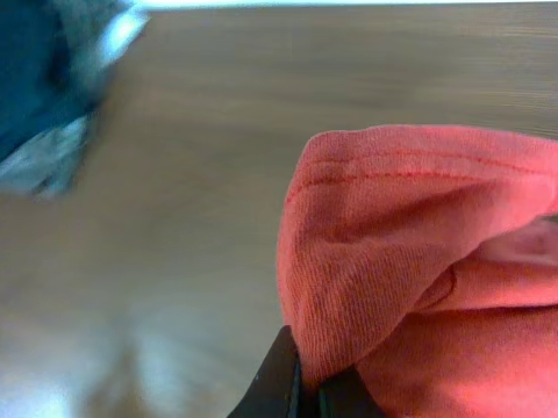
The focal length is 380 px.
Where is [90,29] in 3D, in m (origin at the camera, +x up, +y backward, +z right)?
(0.225, -0.486, -0.235)

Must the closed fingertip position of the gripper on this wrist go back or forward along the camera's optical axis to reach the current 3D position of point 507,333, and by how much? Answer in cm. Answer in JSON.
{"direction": "forward", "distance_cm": 7.8}

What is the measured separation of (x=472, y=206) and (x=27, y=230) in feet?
1.766

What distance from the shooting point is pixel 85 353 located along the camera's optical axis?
0.423 metres

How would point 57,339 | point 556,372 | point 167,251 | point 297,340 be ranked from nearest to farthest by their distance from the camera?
1. point 297,340
2. point 556,372
3. point 167,251
4. point 57,339

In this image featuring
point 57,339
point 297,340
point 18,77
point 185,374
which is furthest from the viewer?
point 18,77

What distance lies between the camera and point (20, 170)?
1.627 feet

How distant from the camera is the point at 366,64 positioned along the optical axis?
1.186 ft

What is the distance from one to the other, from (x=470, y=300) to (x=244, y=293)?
0.746 ft

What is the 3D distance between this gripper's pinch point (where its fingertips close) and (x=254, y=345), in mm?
268

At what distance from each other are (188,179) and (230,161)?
2.10 inches

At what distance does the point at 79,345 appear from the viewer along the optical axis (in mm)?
430

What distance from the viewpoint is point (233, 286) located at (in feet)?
1.206

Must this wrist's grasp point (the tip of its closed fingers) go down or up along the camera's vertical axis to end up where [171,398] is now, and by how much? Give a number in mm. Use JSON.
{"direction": "down", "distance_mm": 148}

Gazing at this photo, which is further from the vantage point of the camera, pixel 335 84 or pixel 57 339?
pixel 57 339

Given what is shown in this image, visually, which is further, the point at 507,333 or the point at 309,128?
the point at 309,128

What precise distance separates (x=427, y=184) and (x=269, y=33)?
335mm

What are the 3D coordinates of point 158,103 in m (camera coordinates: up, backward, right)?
(0.126, -0.464, -0.143)

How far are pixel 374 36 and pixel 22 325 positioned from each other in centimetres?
51.8

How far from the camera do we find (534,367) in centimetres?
16.9

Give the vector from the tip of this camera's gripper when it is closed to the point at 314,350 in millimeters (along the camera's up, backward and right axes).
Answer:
(5, 16, 1)

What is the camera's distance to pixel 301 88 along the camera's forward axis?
0.386 meters

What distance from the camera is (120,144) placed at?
47.5cm

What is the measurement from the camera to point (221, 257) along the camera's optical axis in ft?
1.249

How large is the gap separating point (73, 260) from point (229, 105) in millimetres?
261

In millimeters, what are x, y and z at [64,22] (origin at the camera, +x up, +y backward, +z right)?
(230, -481, -263)

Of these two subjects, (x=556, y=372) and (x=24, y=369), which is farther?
(x=24, y=369)
